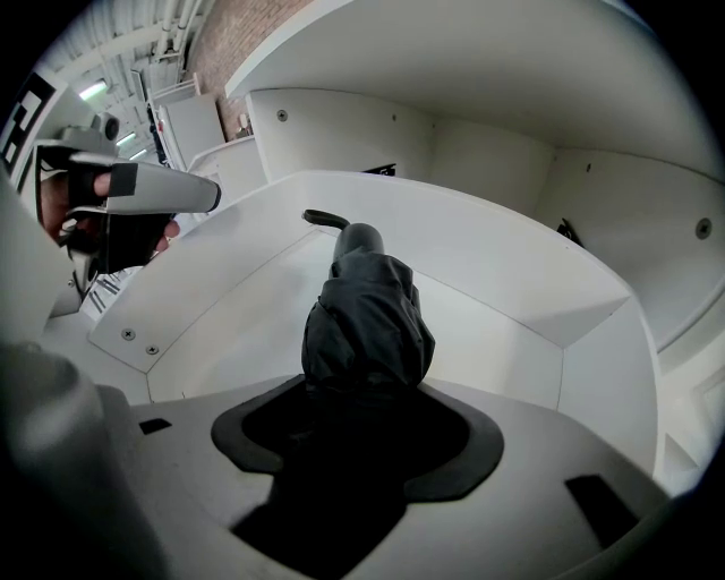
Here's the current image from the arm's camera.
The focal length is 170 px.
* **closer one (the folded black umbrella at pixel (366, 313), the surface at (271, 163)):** the folded black umbrella at pixel (366, 313)
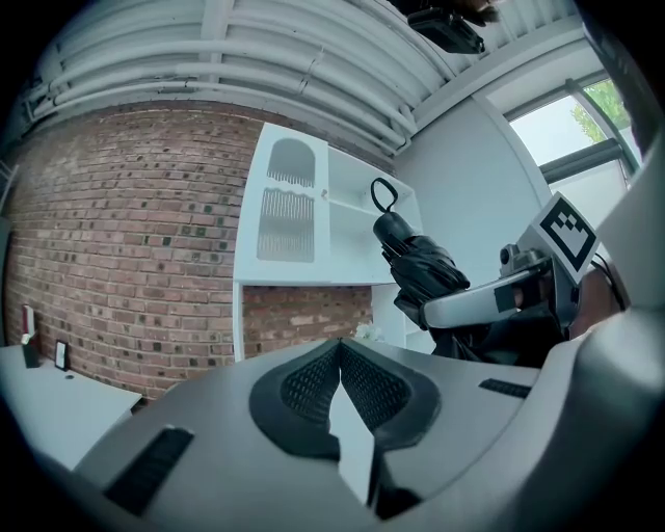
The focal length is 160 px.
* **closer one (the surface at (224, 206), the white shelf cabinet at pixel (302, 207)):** the white shelf cabinet at pixel (302, 207)
